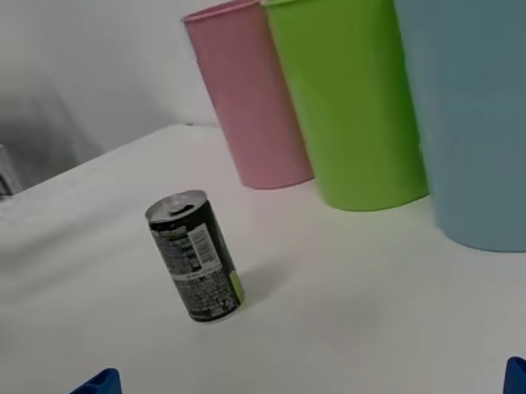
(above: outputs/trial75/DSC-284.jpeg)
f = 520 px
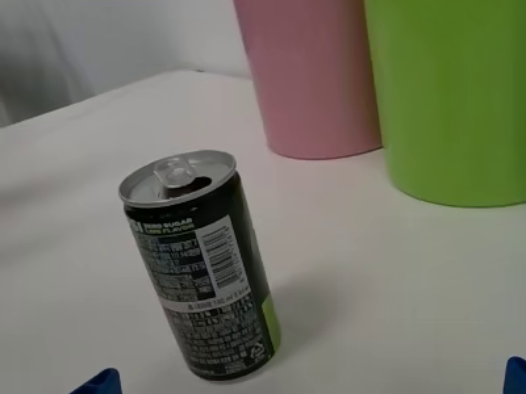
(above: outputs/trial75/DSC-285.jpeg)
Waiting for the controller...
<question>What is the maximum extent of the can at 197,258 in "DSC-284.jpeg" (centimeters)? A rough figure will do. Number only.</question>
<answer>11</answer>
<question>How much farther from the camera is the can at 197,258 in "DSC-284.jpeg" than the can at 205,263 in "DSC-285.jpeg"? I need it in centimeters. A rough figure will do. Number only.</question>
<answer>19</answer>
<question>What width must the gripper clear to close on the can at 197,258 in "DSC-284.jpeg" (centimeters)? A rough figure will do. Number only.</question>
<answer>5</answer>
